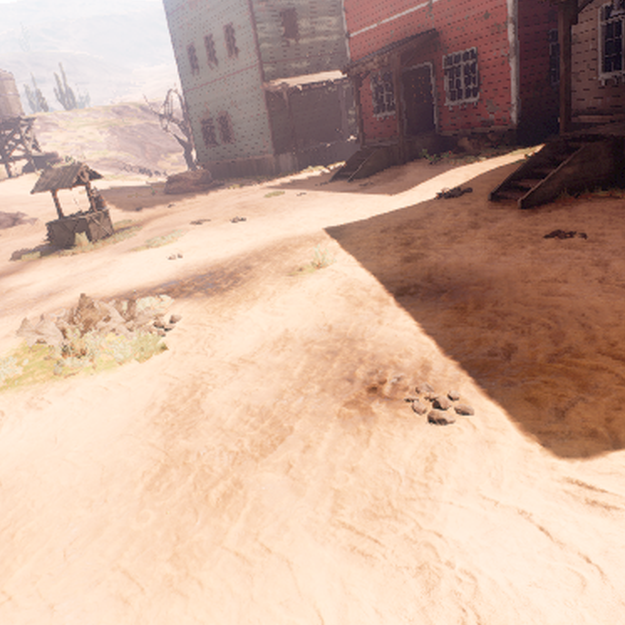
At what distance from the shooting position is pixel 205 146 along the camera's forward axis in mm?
29955

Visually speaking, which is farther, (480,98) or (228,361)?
(480,98)

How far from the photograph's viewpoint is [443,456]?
3.88 metres

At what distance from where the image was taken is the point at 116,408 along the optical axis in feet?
17.2

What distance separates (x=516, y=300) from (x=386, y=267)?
7.54 ft

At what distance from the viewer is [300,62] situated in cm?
2535

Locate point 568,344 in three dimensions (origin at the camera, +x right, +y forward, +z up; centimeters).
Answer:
(228, 518, -28)

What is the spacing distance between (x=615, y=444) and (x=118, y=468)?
3.62 metres

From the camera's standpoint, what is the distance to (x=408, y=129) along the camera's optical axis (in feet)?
66.0

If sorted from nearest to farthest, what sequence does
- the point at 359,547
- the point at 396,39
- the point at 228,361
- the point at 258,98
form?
the point at 359,547 → the point at 228,361 → the point at 396,39 → the point at 258,98

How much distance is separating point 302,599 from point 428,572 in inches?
27.0

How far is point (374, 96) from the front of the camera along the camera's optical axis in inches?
837

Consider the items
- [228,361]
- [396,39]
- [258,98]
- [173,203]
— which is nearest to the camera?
[228,361]

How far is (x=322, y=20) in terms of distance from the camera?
84.3 feet

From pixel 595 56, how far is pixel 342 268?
360 inches

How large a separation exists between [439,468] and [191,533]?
5.62 feet

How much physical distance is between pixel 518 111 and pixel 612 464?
14.7 meters

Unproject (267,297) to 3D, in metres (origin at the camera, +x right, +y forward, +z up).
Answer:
(-0.68, 7.70, 0.23)

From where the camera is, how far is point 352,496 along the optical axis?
360cm

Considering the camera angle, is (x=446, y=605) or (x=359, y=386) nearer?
(x=446, y=605)

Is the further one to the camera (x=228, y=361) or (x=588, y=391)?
(x=228, y=361)

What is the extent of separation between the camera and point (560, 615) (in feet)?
8.71

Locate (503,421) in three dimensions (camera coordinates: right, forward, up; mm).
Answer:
(1383, 4180, -799)
